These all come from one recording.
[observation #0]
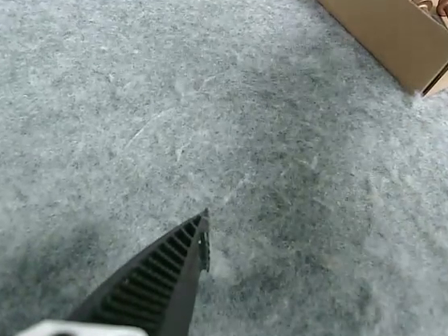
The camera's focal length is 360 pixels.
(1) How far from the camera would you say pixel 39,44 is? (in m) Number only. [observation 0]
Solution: 0.243
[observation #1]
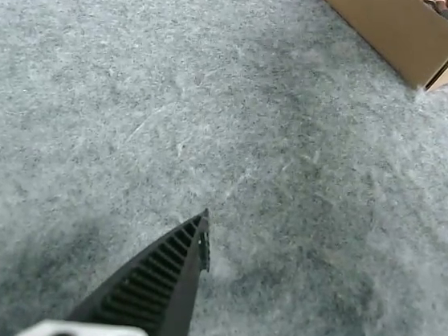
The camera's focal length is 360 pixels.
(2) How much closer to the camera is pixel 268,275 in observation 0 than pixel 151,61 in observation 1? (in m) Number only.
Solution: 0.065
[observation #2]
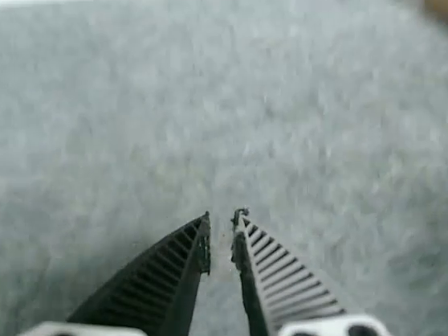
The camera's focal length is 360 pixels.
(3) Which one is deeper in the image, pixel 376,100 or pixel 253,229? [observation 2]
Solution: pixel 376,100
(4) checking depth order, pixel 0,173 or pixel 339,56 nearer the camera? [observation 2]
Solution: pixel 0,173
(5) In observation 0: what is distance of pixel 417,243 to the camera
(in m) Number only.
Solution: 0.198
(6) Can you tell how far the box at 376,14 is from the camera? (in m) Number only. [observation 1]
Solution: 0.267
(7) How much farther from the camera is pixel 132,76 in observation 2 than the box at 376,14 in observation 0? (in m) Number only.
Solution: 0.040
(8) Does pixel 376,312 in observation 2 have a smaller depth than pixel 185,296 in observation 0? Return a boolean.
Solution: False
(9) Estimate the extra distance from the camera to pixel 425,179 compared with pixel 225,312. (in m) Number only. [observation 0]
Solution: 0.057
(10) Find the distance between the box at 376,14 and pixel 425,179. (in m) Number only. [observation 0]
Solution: 0.129
